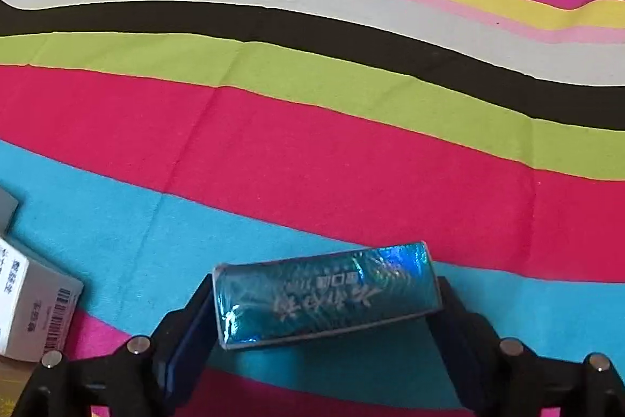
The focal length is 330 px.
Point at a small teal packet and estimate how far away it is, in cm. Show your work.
Position in the image: (277, 302)
Opposite edges: (322, 255), (332, 334)
Size in pixels = sqrt((332 - 322)^2 + (334 - 255)^2) = 80 px
Real size: about 2.2 cm
Depth = focal length * real size / size in pixels = 330 * 2.2 / 80 = 9.1 cm
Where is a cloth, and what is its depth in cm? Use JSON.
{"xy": [200, 64], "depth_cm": 18.9}
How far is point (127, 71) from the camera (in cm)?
18.3
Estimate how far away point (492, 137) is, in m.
0.183
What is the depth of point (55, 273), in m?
0.095
